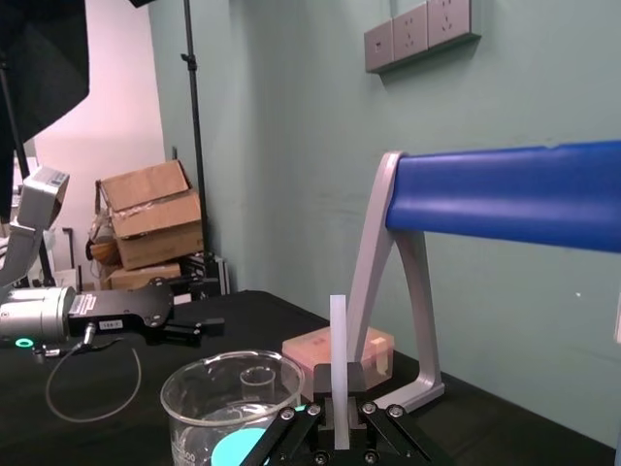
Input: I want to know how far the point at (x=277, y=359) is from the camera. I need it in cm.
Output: Around 29.3 cm
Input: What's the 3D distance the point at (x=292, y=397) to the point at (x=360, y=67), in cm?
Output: Around 86.2 cm
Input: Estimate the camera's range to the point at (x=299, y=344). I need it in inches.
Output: Around 18.4 in
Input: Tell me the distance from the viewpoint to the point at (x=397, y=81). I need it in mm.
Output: Around 830 mm
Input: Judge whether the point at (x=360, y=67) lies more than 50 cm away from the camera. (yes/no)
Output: Yes
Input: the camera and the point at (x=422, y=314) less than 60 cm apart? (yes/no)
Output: Yes
